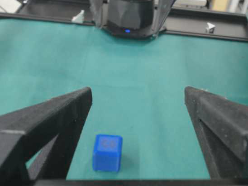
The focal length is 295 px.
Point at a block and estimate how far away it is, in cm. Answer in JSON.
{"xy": [107, 152], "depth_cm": 40.1}
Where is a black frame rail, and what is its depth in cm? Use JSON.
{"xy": [217, 25], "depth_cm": 84.2}
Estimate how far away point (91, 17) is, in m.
0.784
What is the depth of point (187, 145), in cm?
48.8
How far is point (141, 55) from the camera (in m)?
0.679
